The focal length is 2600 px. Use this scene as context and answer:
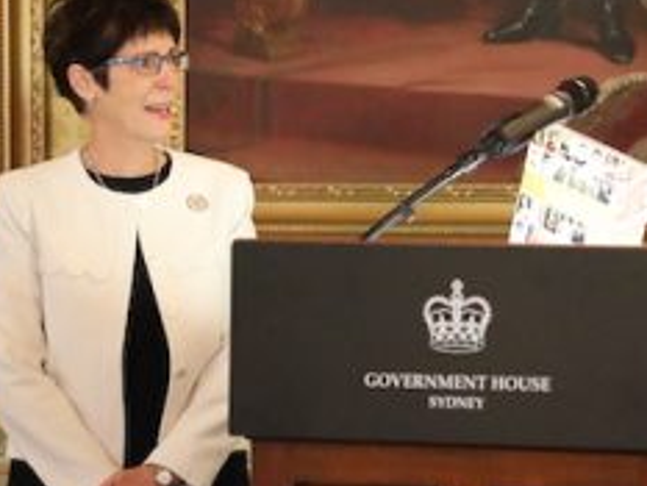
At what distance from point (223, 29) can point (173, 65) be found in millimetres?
1038

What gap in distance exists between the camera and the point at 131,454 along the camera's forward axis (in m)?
5.26

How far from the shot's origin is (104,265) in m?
5.25

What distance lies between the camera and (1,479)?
6644 mm

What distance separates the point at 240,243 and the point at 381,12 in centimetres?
261

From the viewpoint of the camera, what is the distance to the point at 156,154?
17.7ft

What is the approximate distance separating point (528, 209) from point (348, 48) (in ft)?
7.15

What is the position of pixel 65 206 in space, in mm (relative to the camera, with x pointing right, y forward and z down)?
(-522, 5285, -74)

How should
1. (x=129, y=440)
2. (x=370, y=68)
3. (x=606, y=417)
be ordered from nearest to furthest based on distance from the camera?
(x=606, y=417), (x=129, y=440), (x=370, y=68)

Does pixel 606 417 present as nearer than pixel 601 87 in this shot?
Yes

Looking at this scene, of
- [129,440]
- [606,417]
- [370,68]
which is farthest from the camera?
[370,68]

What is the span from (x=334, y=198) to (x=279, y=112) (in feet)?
0.85

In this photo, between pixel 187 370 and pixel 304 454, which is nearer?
pixel 304 454

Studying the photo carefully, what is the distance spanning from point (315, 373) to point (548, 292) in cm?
35

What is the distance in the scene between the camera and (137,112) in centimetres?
528

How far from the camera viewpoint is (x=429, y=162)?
6.20m

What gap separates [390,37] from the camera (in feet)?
20.4

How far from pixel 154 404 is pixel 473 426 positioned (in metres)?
1.82

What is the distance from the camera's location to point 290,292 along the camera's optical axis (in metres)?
3.66

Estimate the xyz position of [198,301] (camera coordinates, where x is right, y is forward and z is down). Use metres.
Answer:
(-0.25, 5.29, 0.12)

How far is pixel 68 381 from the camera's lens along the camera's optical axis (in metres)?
5.27

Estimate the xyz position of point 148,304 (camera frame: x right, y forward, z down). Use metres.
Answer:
(-0.35, 5.28, 0.12)

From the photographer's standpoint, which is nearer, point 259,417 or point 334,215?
point 259,417
